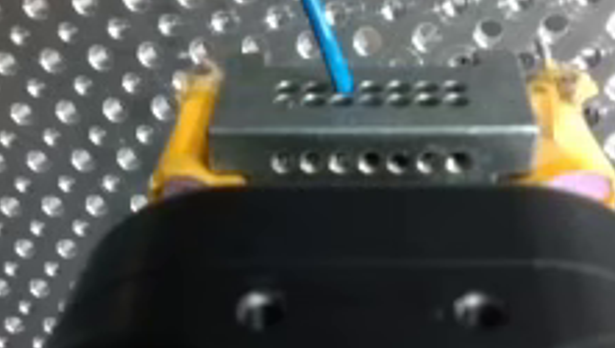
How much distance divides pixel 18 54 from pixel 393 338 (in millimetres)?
277

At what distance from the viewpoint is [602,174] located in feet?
0.396

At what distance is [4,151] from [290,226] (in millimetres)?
280

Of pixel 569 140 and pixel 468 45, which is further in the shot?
pixel 468 45

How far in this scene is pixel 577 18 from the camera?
0.259 metres

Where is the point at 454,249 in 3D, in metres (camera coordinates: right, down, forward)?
(0.015, 0.008, 0.085)

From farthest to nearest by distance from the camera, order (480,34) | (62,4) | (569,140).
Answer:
(62,4) > (480,34) > (569,140)

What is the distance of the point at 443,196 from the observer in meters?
0.093

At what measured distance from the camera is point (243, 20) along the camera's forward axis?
29.0cm

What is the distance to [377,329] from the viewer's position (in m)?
0.075

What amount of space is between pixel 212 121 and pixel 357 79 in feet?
0.079

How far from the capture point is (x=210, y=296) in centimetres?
8.0

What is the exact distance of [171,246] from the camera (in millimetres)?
88

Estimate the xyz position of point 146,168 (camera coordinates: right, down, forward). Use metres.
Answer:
(-0.063, -0.002, 0.328)

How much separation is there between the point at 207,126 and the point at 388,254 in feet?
0.155

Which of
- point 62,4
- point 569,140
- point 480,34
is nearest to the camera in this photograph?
point 569,140

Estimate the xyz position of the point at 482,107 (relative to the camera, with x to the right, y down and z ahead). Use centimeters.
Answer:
(2.6, -1.0, 12.3)

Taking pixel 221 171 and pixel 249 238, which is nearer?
pixel 249 238

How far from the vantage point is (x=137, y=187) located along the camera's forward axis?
1.094ft

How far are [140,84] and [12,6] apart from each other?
0.172 ft

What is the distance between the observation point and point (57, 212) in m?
0.350

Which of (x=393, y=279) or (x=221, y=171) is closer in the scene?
(x=393, y=279)
